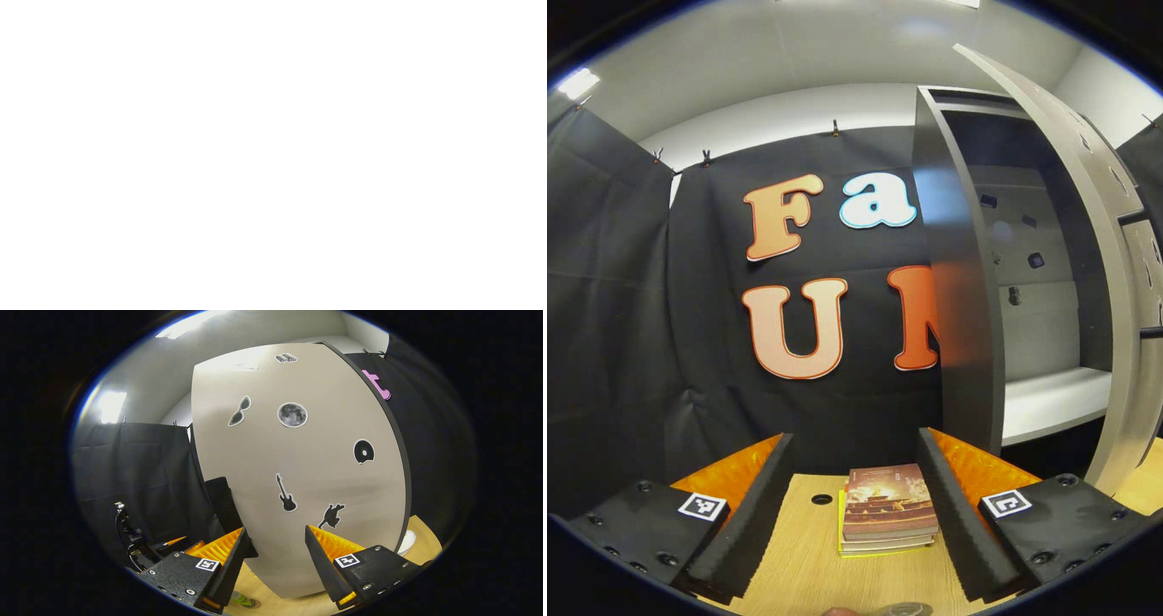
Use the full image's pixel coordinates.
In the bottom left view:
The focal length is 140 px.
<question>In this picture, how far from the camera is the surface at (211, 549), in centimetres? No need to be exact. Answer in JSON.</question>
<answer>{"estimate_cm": 8}</answer>
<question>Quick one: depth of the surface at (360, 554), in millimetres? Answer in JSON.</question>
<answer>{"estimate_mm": 61}</answer>
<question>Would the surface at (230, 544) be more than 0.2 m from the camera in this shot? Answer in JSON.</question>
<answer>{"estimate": false}</answer>
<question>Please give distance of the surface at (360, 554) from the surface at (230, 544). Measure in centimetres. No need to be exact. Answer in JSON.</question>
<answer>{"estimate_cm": 10}</answer>
